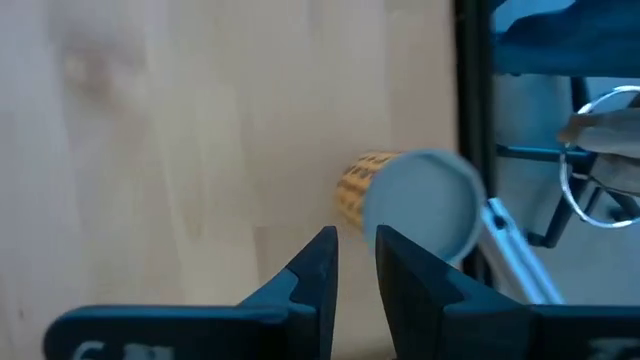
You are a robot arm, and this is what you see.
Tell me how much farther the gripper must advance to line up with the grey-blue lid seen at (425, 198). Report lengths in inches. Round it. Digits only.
2

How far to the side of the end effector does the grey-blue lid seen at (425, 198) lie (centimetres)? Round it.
right by 4

